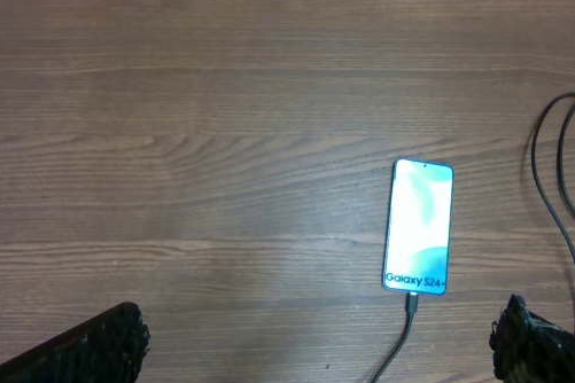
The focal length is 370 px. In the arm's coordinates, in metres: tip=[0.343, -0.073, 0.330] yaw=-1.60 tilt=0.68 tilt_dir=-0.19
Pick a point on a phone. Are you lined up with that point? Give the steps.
Phone: at (420, 226)
Where the gripper would land if it went straight down: (286, 286)
Gap right in the picture ≈ 0.156 m
Gap up in the picture ≈ 0.071 m
Picture right, in the arm's axes = (cos(yaw), sin(yaw)) = (cos(-1.60), sin(-1.60)) = (-0.029, -1.000)
Picture up, in the arm's axes = (-sin(yaw), cos(yaw)) = (1.000, -0.029)
Move = gap right × picture right + gap up × picture up = 0.156 × (-0.029, -1.000) + 0.071 × (1.000, -0.029) = (0.066, -0.158) m
Target = tip + move = (0.343, -0.073) + (0.066, -0.158) = (0.409, -0.231) m
Distance to move = √(0.066² + (-0.158)²) = 0.171 m
Lined up (within 0.02 m)? 0.171 ≥ 0.02, so no
